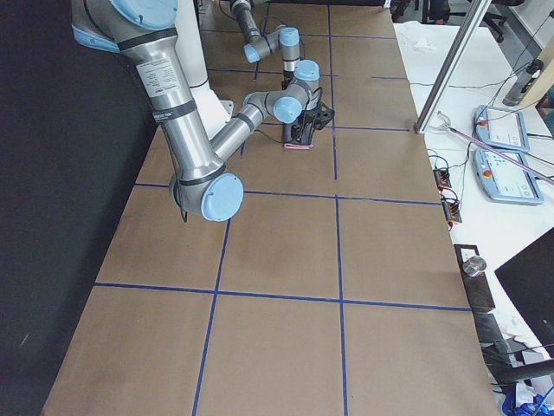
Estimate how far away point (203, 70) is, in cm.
124.8
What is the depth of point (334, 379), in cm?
88.3
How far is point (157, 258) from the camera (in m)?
1.087
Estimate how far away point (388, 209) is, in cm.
120.6
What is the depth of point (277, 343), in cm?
93.4
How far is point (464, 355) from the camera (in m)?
0.913
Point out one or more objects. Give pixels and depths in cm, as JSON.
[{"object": "pink towel", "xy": [288, 146], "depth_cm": 137.8}, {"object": "orange black connector box", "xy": [441, 176], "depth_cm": 138.1}, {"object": "reacher grabber stick", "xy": [447, 126], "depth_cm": 159.4}, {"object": "crumpled white tissue", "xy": [421, 46], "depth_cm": 203.7}, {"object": "black monitor", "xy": [526, 279], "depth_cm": 89.0}, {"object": "aluminium frame post", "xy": [473, 13], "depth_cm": 102.0}]
